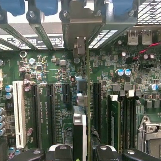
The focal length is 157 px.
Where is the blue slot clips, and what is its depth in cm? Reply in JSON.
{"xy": [45, 0], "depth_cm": 8.3}
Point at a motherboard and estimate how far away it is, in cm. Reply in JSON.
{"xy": [160, 89], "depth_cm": 20.9}
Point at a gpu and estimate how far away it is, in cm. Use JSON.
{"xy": [80, 136], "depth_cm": 12.8}
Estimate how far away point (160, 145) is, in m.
0.22
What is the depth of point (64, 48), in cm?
20.1
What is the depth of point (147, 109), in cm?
21.4
